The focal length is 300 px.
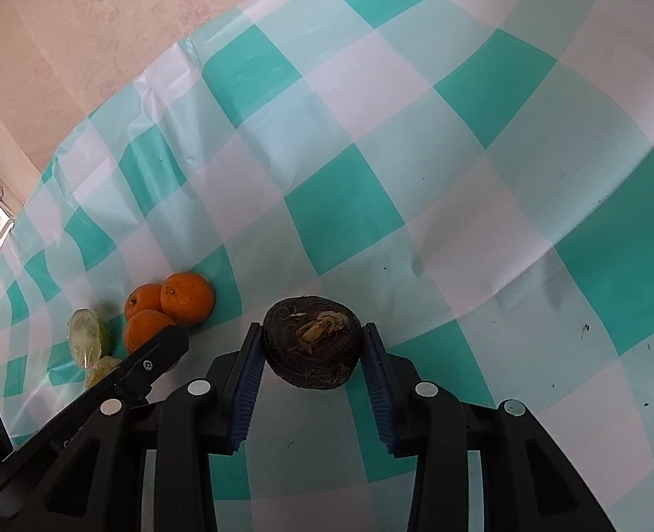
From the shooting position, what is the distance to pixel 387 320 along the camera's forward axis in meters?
0.140

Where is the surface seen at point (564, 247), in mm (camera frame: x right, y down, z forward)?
(89, -6, 85)

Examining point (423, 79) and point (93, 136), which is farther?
point (93, 136)

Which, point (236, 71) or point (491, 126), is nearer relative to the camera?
point (491, 126)

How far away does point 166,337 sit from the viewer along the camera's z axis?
143 millimetres

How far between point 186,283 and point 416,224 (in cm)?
14.7

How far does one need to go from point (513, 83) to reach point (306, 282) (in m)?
0.154

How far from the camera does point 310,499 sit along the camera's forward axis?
0.099 meters

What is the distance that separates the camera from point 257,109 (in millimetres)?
172

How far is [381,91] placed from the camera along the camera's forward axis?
0.151m

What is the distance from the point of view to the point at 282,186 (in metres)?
0.185

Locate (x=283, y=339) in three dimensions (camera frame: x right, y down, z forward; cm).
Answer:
(-1.6, 2.8, 11.1)

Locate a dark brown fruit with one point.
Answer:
[313, 347]

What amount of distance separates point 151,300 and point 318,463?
16.1cm

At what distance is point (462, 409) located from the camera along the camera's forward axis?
0.068m

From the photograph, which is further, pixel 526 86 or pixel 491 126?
pixel 491 126

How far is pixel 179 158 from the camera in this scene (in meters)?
0.194

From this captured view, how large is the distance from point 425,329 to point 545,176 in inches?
3.29
